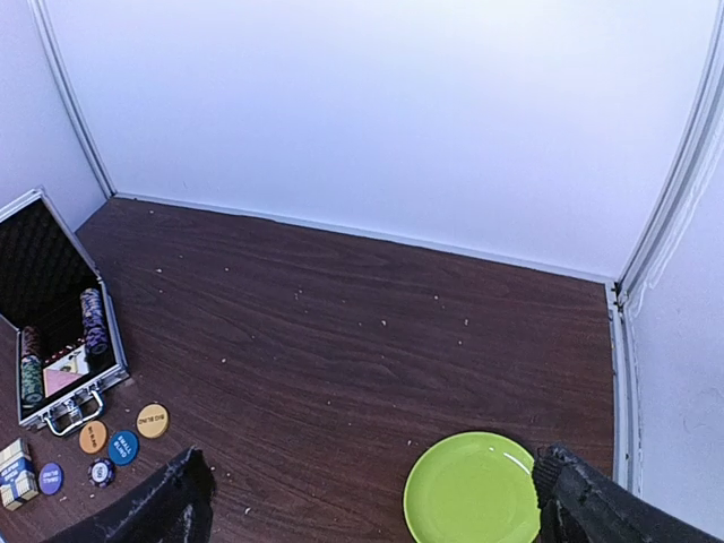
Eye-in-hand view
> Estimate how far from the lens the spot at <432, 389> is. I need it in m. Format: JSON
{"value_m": 0.443}
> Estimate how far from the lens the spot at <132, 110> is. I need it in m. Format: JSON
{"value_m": 0.644}
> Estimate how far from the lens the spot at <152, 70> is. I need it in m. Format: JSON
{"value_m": 0.561}
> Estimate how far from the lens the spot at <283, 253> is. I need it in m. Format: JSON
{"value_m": 0.626}
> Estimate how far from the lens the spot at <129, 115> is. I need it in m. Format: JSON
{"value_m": 0.656}
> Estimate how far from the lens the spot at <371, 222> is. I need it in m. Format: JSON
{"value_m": 0.649}
